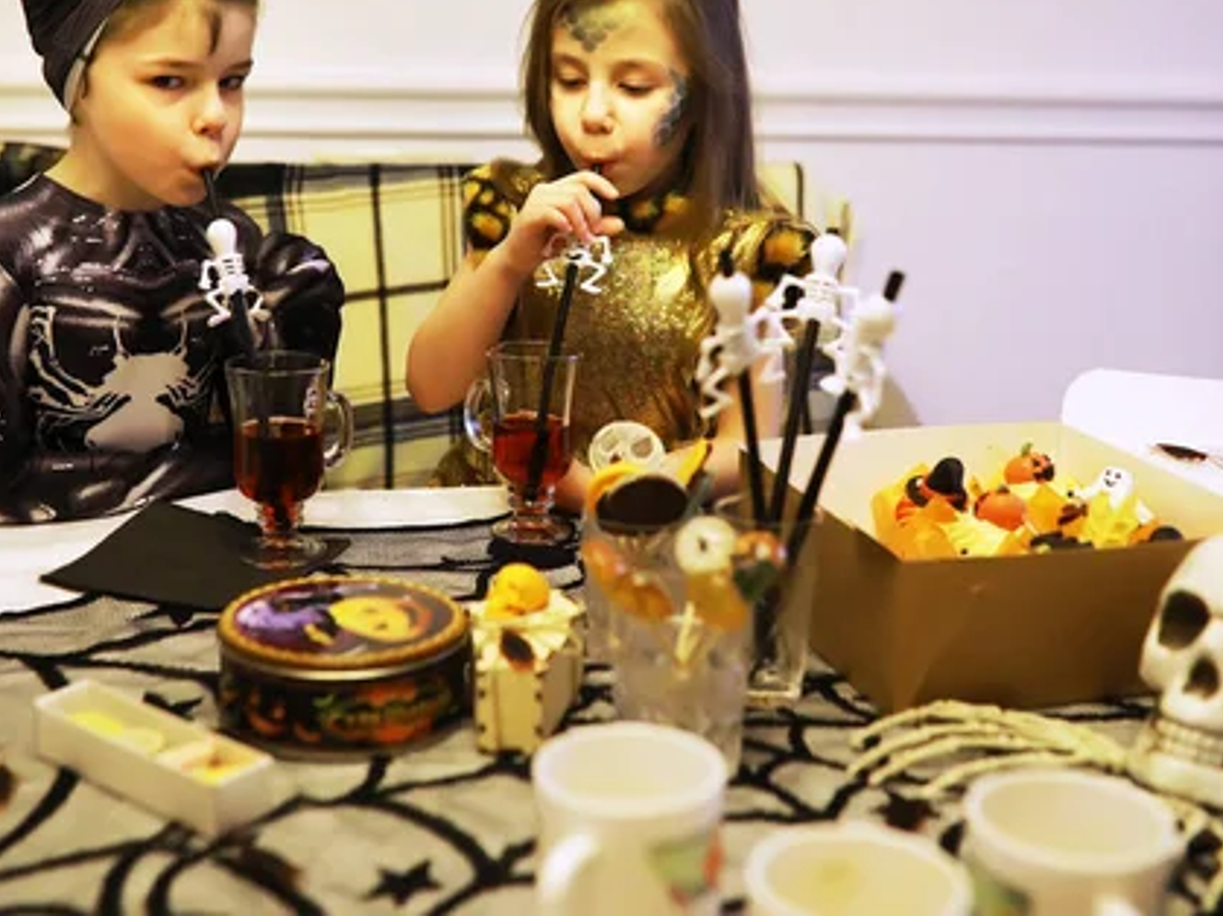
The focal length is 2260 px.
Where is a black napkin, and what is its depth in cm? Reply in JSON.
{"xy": [179, 558], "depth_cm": 161.8}
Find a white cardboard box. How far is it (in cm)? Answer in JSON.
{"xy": [156, 757], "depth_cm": 125.6}
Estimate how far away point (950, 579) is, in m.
1.344
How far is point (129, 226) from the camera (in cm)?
190.6
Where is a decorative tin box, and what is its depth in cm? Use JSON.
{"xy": [342, 663], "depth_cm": 131.8}
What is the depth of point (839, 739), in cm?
134.9
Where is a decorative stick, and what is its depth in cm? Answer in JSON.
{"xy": [830, 444], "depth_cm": 134.5}
